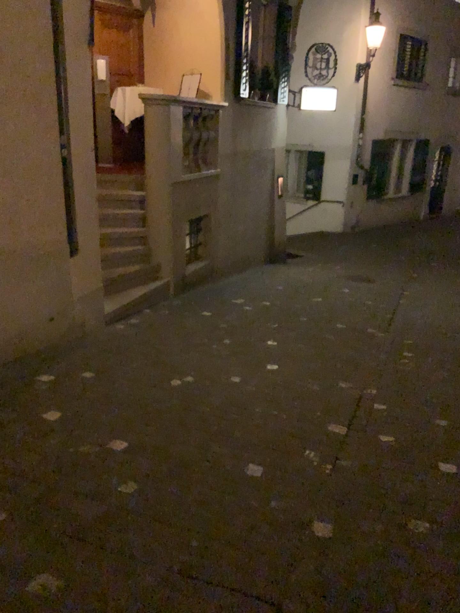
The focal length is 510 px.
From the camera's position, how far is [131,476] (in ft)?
8.08

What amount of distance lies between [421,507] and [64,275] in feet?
10.1

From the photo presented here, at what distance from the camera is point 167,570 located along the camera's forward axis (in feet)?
6.28

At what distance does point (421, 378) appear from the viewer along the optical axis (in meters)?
4.26

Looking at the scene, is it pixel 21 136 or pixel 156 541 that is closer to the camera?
pixel 156 541

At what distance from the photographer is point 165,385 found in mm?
3619

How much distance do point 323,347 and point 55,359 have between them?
2.43 metres

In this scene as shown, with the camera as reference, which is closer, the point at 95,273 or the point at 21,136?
the point at 21,136

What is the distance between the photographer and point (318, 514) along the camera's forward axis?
2.33 metres

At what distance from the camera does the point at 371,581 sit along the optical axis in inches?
76.5

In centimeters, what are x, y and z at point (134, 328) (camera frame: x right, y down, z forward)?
(-89, 27, 480)

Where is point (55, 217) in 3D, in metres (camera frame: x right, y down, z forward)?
(-1.34, -0.63, 3.92)

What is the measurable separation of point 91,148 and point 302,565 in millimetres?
3538

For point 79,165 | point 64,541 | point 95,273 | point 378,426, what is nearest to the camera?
point 64,541

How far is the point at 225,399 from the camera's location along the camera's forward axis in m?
3.50

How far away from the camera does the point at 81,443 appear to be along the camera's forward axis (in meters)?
2.71

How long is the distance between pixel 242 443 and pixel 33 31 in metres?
3.03

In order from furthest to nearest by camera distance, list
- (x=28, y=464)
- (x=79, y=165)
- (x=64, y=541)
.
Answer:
(x=79, y=165)
(x=28, y=464)
(x=64, y=541)

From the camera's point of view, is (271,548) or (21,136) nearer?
(271,548)

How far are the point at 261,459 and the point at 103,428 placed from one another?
908mm

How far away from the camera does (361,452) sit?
2.93 meters

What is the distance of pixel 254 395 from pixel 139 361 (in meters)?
0.98

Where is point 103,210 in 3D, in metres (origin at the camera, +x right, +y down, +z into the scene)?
(-1.16, -0.82, 4.70)
